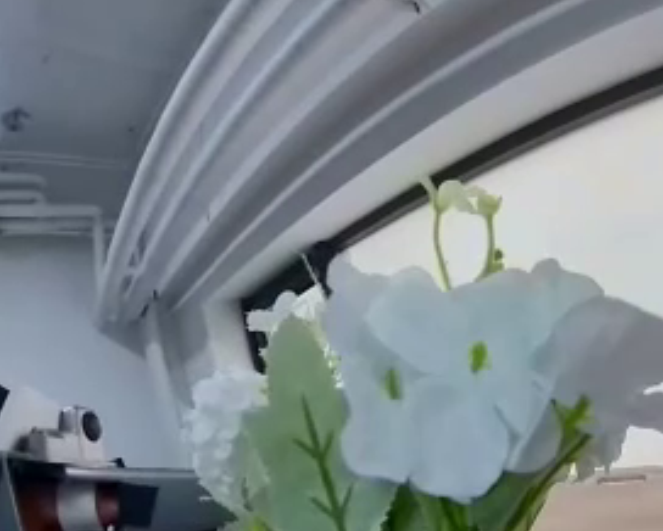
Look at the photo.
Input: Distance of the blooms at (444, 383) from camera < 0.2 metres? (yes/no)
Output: Yes.
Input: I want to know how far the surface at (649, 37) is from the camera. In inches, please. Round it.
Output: The camera is 26 inches from the surface at (649, 37).
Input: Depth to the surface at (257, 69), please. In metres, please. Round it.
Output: The depth is 1.08 metres.
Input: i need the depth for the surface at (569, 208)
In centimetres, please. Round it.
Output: Close to 102 centimetres.
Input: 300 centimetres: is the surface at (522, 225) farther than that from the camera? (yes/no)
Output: No.
